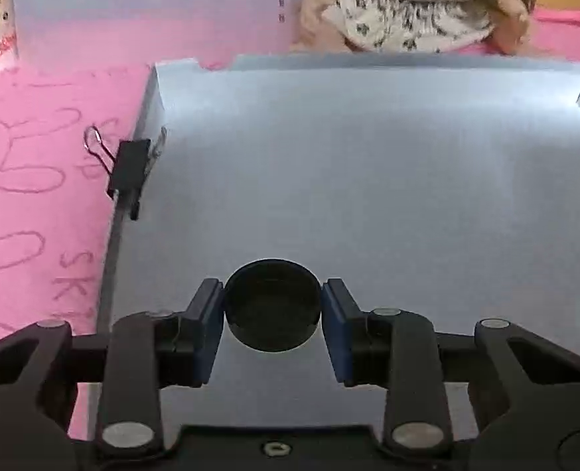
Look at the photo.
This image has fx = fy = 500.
Determine whether pixel (138, 332) or pixel (393, 238) is closer to the camera.
pixel (138, 332)
Determine whether pixel (321, 33) or pixel (253, 392) is closer to the camera.
pixel (253, 392)
Determine whether pixel (24, 102) or pixel (438, 228) is closer to the camera.
pixel (438, 228)
Compute the depth of pixel (204, 2) in camera coordinates.
32.0 cm
